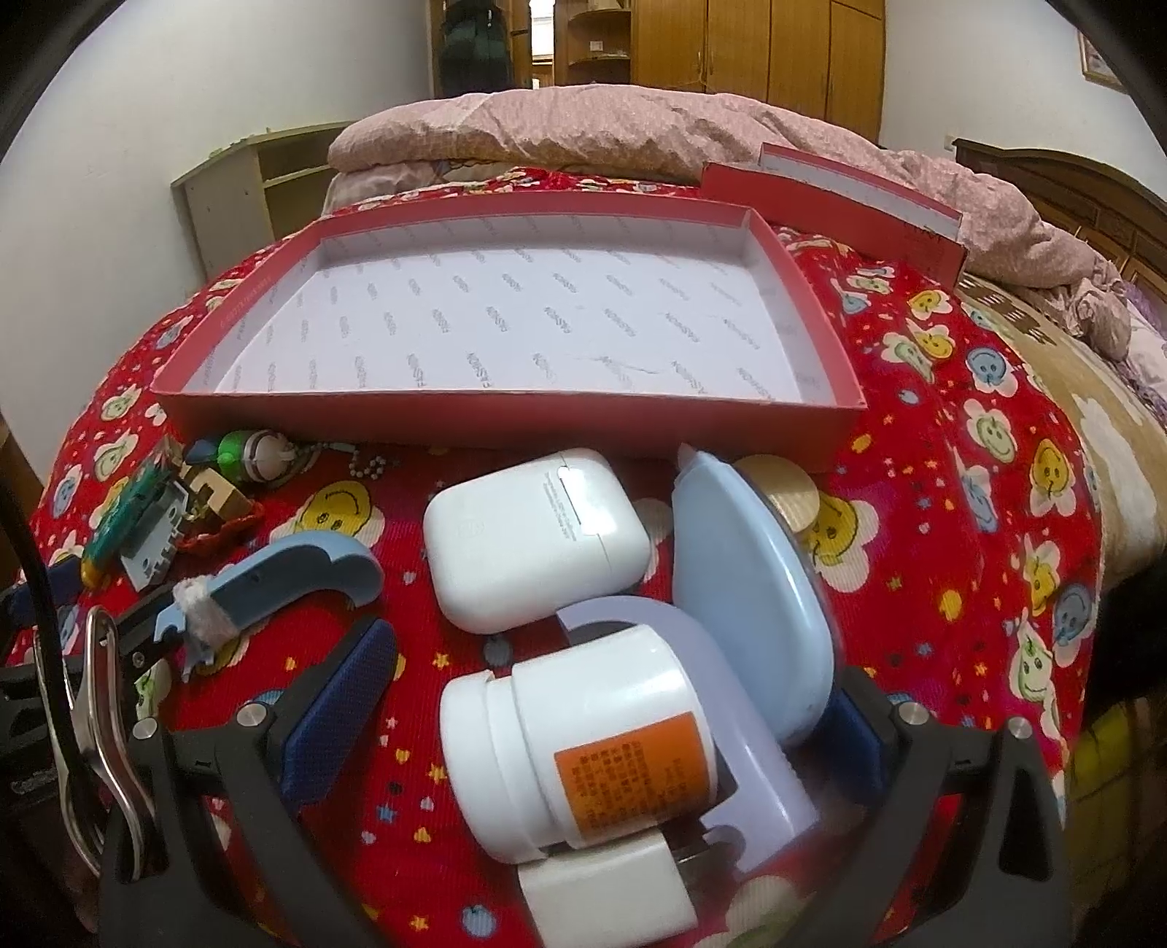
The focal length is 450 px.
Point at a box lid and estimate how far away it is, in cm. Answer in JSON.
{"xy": [832, 197], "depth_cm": 29.8}
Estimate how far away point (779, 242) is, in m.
0.183
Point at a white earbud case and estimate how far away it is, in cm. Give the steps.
Pixel: (533, 537)
Edges: (431, 572), (634, 509)
Span in the image = √((634 - 431)² + (572 - 509)²) = 213 px
Actual span ≈ 5.3 cm
Distance from the camera = focal length · actual span / span in the image = 450 · 5.3 / 213 = 11.2 cm
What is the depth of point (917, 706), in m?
0.064
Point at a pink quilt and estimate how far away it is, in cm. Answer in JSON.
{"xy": [621, 132], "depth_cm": 56.5}
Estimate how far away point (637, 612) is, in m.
0.099
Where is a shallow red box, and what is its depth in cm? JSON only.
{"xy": [511, 420], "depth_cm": 12.6}
